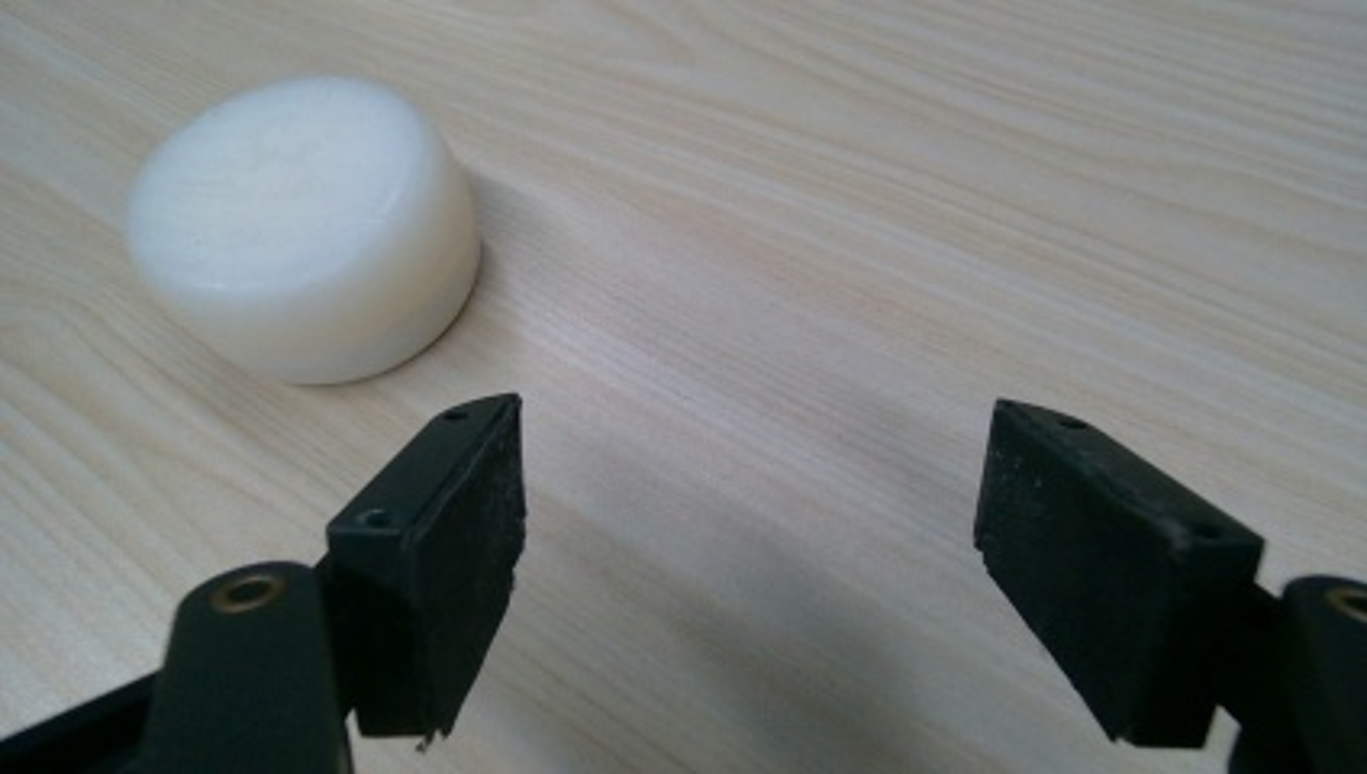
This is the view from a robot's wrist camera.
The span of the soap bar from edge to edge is 63 mm.
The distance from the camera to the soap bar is 134 mm.
